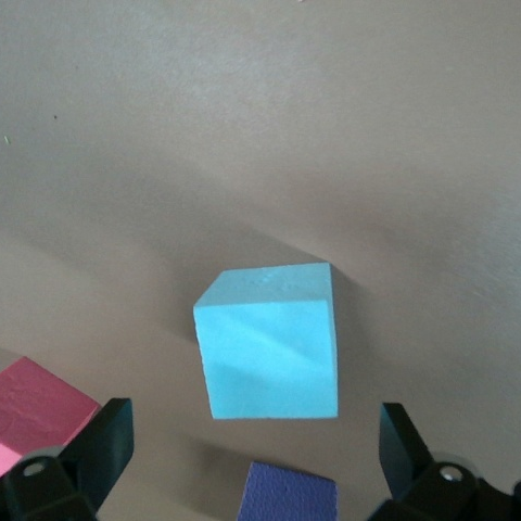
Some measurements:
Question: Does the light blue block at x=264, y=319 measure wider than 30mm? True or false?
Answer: true

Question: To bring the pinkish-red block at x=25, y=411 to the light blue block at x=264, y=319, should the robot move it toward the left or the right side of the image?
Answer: right

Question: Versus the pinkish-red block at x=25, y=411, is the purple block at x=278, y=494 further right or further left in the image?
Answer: right

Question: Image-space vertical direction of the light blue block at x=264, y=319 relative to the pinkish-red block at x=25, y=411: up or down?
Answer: up

